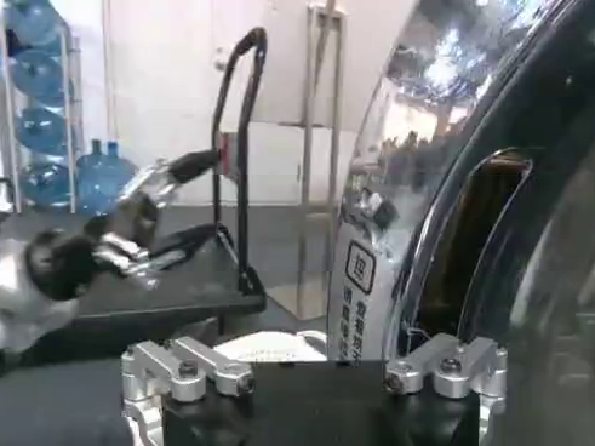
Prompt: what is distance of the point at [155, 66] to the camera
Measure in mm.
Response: It's 2934 millimeters away.

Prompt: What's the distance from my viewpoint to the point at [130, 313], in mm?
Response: Somewhere near 1009 millimeters.

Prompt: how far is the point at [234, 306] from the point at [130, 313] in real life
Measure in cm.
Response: Around 26.6 centimeters, point to point.

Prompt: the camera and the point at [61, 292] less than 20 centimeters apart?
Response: No

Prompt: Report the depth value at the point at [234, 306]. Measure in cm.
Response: Depth: 107.9 centimeters.

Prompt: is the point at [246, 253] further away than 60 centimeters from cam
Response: Yes

